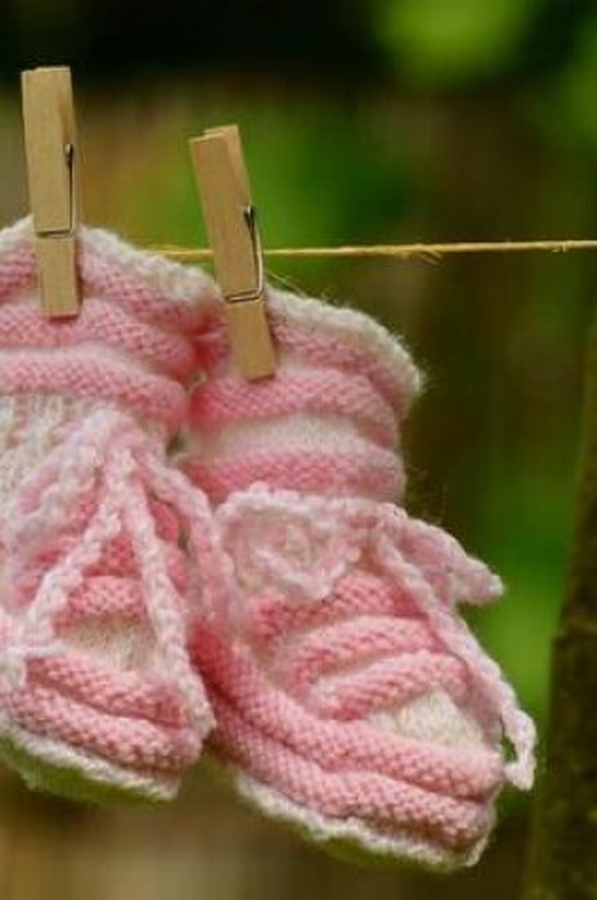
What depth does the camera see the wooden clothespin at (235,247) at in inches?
about 31.2 inches
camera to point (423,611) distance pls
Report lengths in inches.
about 31.0 inches
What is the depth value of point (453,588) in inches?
about 31.5 inches
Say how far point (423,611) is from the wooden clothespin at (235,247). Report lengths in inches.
about 3.2 inches
